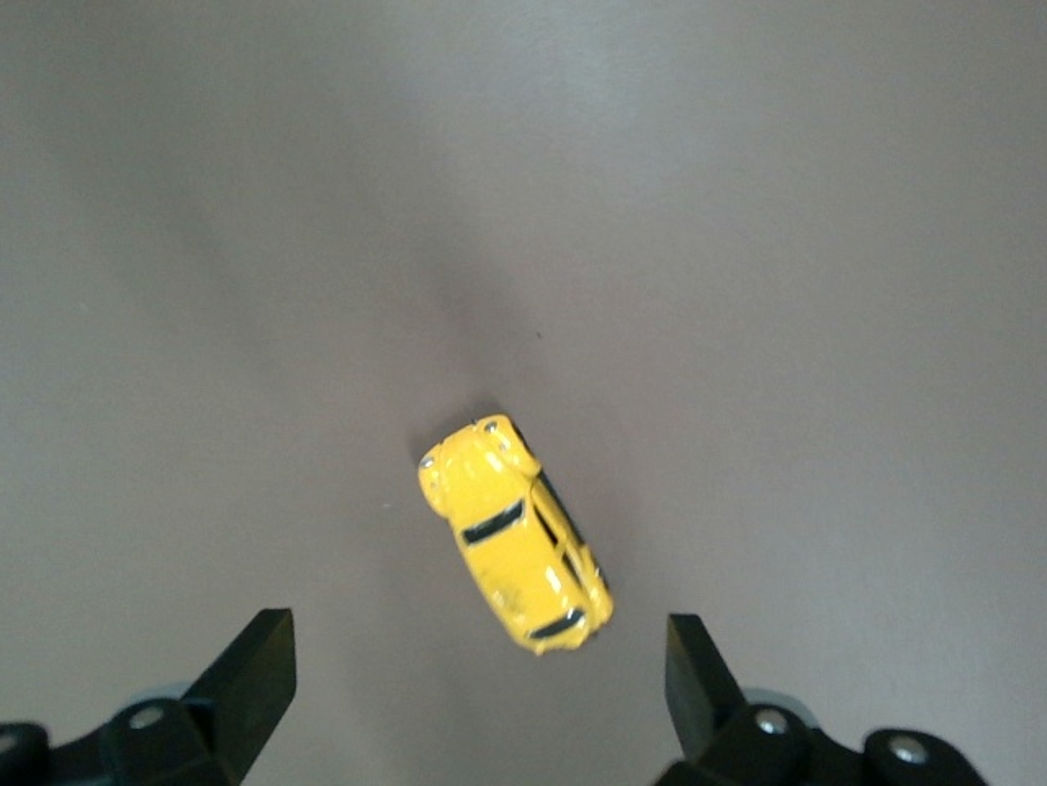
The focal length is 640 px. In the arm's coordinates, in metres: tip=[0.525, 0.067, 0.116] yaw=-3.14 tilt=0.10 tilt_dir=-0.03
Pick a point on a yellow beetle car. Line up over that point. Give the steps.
Yellow beetle car: pixel (525, 552)
Going straight down, the gripper lands at: (517, 527)
Error right in the image ≈ 0.003 m
Error up in the image ≈ -0.010 m
Image right, in the arm's axes = (cos(yaw), sin(yaw)) = (cos(-3.14), sin(-3.14)) = (-1.000, -0.002)
Image up, in the arm's axes = (-sin(yaw), cos(yaw)) = (0.002, -1.000)
Move = error right · image right + error up · image up = 0.003 · (-1.000, -0.002) + (-0.010) · (0.002, -1.000) = (-0.003, 0.010) m
Target = tip + move = (0.525, 0.067) + (-0.003, 0.010) = (0.522, 0.077) m
Distance to move = √((-0.003)² + 0.010²) = 0.010 m
Already lined up (within 0.02 m)? 0.010 < 0.02, so yes
